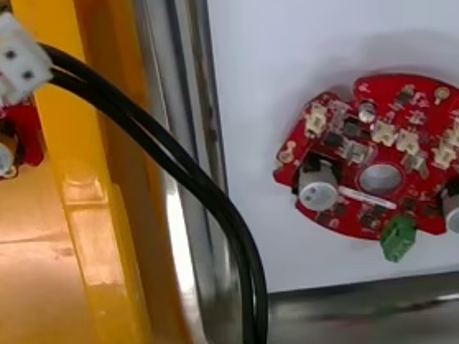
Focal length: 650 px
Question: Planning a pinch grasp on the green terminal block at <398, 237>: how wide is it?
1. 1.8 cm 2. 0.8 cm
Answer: 1

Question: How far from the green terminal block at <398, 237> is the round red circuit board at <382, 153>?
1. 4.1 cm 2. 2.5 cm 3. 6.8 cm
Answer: 1

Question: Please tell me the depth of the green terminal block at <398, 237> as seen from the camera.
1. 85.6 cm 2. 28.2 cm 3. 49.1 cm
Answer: 2

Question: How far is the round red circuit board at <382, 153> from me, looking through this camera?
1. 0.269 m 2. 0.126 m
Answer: 1

